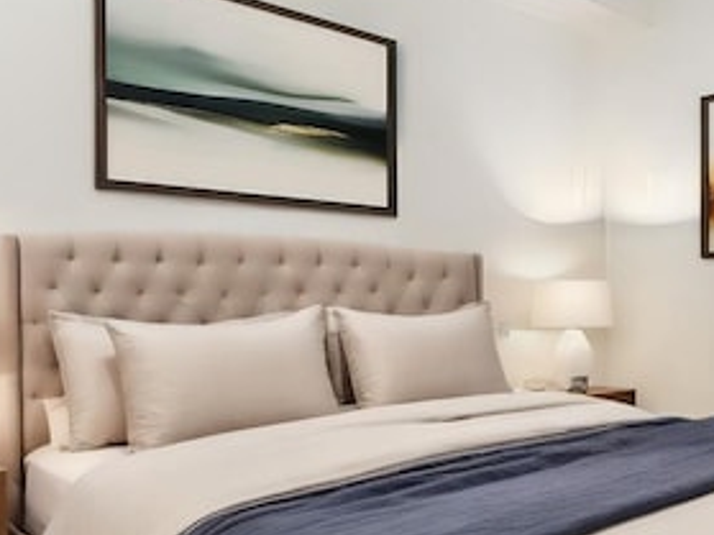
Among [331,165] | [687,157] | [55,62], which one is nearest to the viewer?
[55,62]

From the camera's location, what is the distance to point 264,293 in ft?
11.1

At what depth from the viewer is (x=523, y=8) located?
14.6ft

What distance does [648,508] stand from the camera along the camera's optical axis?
1.57 metres

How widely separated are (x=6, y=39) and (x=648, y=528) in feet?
8.33

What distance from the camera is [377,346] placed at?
3.10 m

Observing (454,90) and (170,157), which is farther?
(454,90)

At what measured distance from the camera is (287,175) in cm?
358

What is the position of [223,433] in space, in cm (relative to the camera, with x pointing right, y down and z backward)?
(-37, 49, -253)

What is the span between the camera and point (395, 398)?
302cm

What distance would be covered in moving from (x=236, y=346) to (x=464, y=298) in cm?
158

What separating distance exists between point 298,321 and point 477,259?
138 cm

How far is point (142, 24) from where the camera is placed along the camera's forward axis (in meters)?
3.23

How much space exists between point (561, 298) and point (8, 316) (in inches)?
99.0

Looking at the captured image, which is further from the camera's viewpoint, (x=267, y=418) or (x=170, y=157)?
(x=170, y=157)

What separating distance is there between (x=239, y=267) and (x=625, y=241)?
2422mm

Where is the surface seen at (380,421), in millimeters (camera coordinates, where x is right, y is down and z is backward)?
(80, 470, -2550)

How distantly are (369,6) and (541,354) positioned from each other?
1.98 m

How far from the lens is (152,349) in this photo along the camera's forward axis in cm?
262

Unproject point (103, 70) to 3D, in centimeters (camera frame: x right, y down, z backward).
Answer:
(-85, -68, -314)

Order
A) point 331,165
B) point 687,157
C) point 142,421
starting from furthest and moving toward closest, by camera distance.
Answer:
point 687,157, point 331,165, point 142,421

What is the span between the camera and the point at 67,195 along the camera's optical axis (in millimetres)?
3087

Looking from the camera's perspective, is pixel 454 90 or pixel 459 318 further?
pixel 454 90
